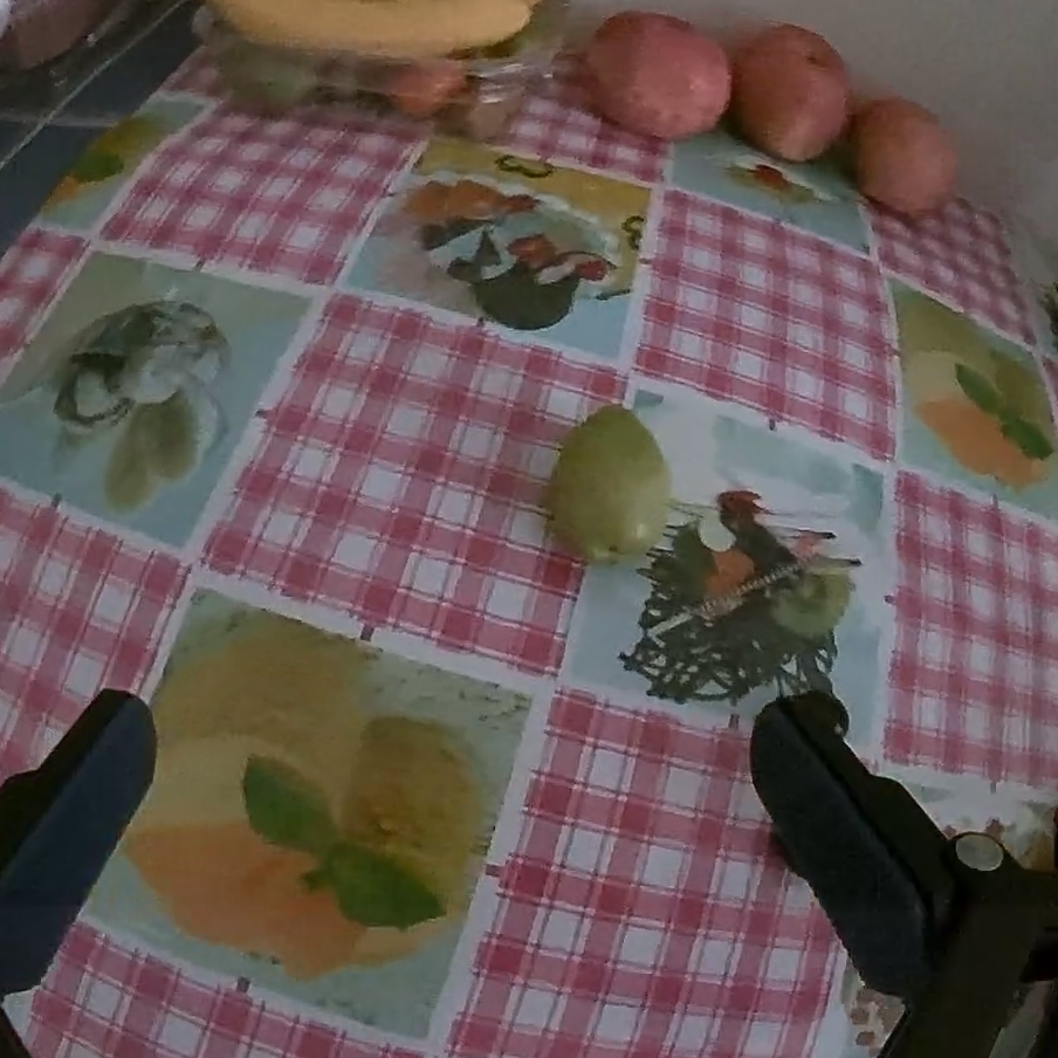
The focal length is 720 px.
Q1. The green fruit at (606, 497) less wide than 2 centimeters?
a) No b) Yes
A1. a) No

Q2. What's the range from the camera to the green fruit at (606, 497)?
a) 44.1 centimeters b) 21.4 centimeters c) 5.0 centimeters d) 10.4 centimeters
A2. b) 21.4 centimeters

